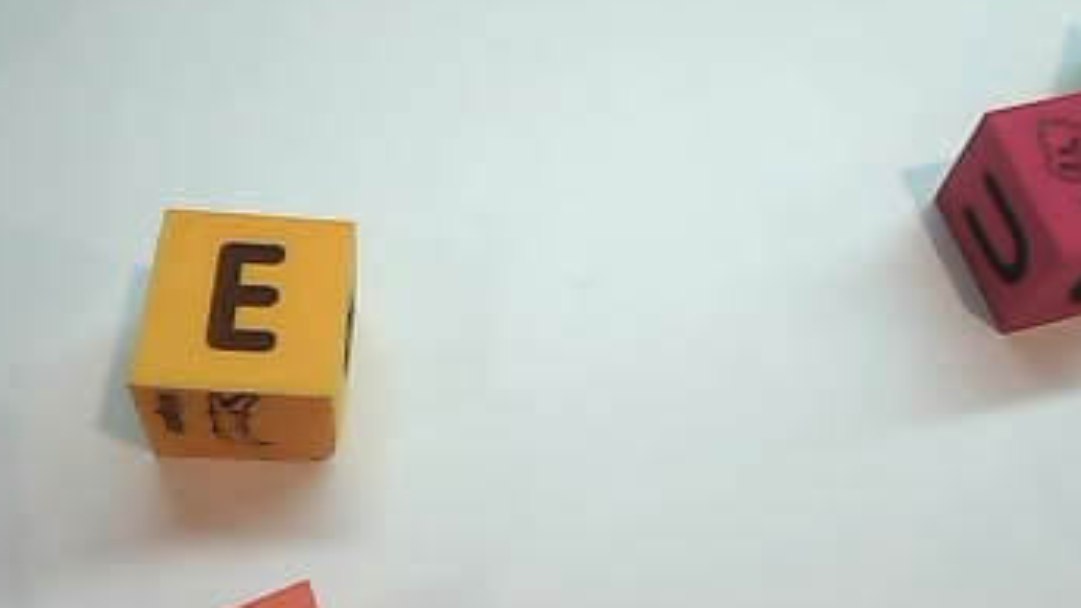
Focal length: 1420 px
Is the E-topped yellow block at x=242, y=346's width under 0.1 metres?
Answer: Yes.
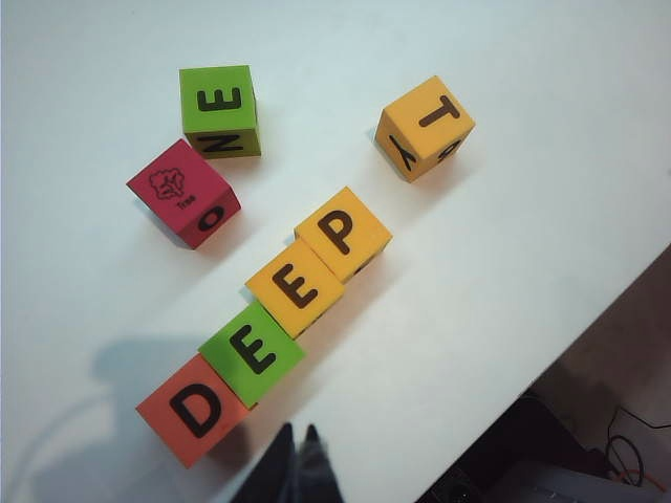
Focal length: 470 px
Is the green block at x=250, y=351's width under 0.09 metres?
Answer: Yes.
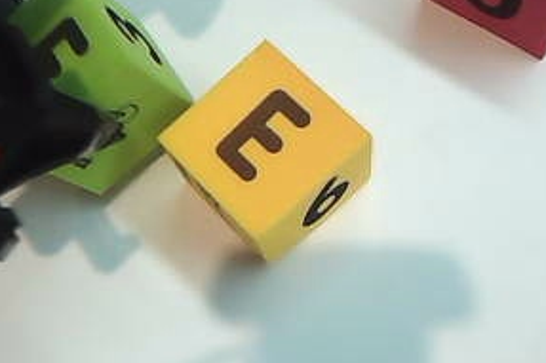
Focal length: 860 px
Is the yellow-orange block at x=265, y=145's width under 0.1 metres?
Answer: Yes.
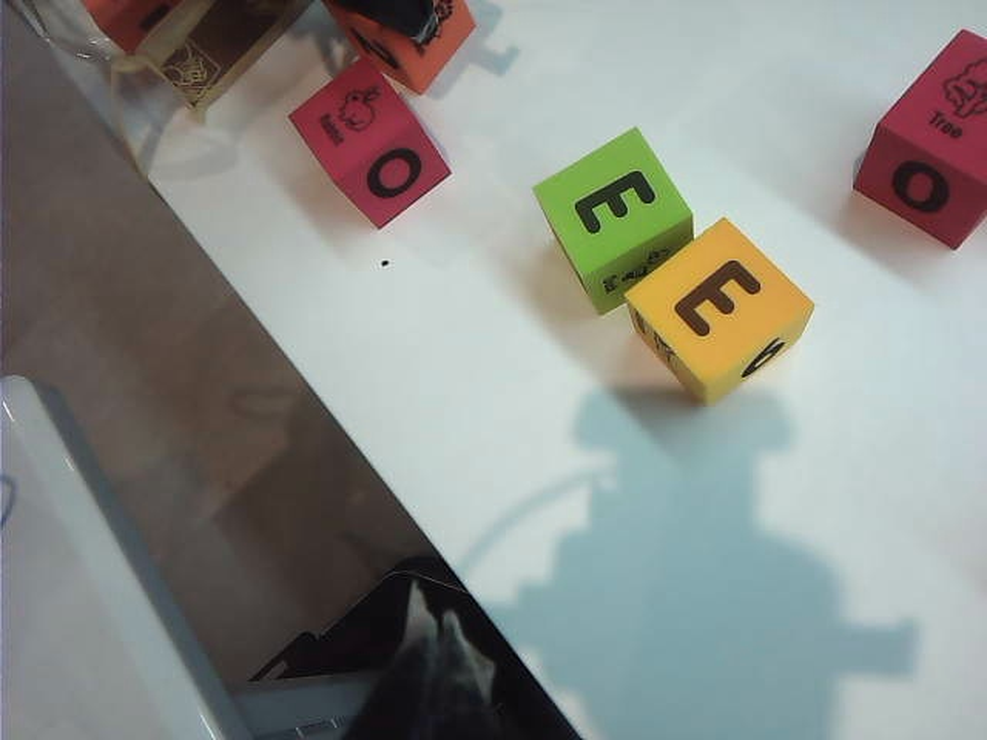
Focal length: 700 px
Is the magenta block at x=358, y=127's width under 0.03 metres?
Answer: No.
